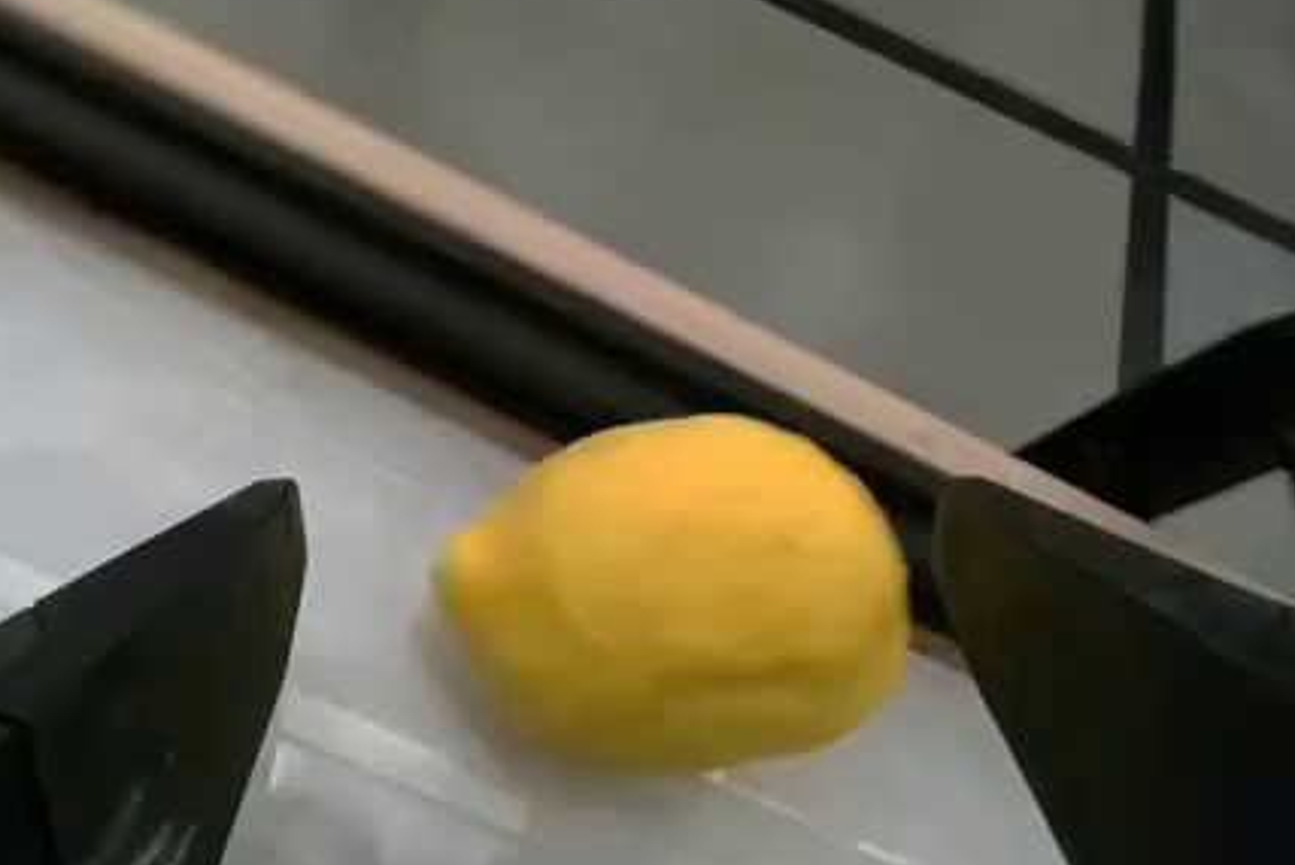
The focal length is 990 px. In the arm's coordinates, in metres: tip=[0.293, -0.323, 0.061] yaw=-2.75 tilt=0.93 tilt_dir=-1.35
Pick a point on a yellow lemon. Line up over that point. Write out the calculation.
Yellow lemon: pixel (677, 587)
Where the gripper would land: (567, 604)
Offset right in the picture ≈ 0.014 m
Offset up in the picture ≈ 0.003 m
Picture right, in the arm's axes = (cos(yaw), sin(yaw)) = (cos(-2.75), sin(-2.75)) = (-0.924, -0.382)
Picture up, in the arm's axes = (-sin(yaw), cos(yaw)) = (0.382, -0.924)
Move = offset right × picture right + offset up × picture up = 0.014 × (-0.924, -0.382) + 0.003 × (0.382, -0.924) = (-0.012, -0.008) m
Goal = tip + move = (0.293, -0.323) + (-0.012, -0.008) = (0.281, -0.331) m
Distance to move = √((-0.012)² + (-0.008)²) = 0.014 m
Lined up already (within 0.02 m)? 0.014 < 0.02, so yes
